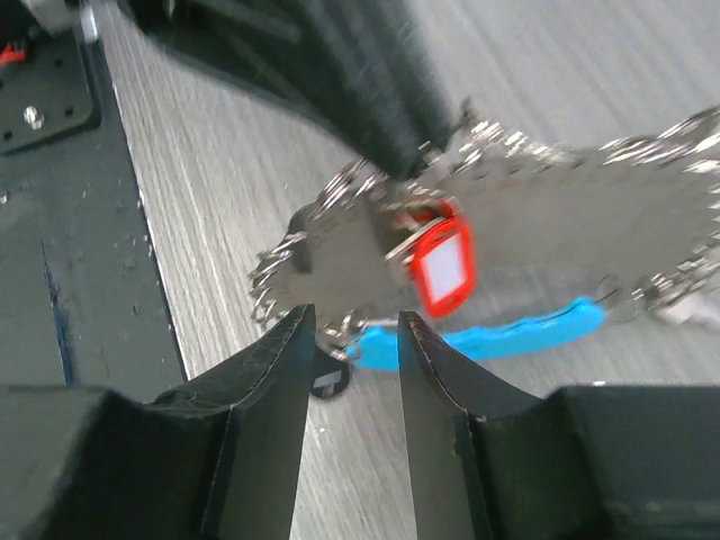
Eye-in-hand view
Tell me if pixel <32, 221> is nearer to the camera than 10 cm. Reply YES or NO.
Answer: NO
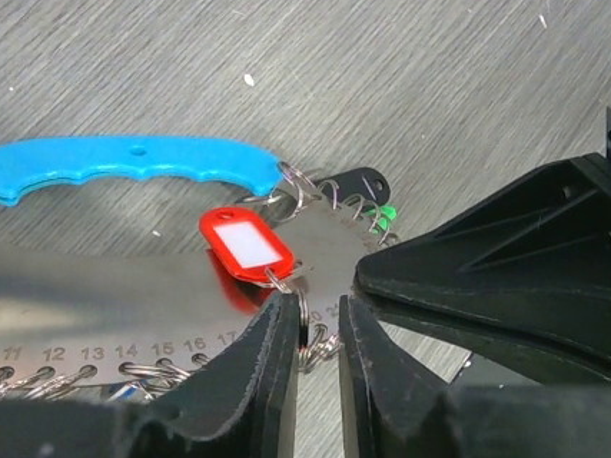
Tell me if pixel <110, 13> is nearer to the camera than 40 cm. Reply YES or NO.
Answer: YES
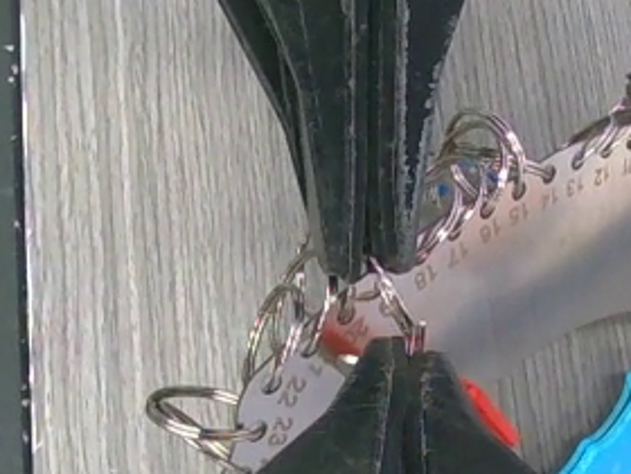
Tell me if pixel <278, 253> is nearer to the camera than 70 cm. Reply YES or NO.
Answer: YES
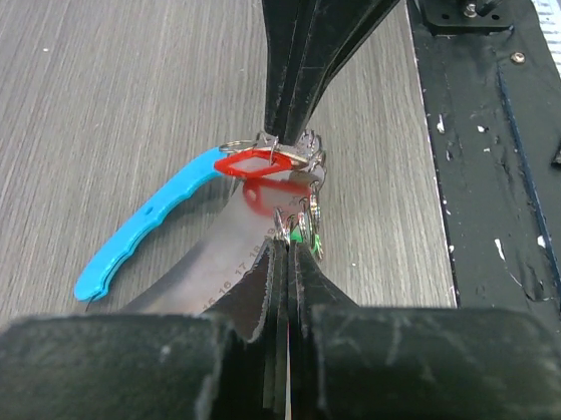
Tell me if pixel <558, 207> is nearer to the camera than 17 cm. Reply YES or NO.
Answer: NO
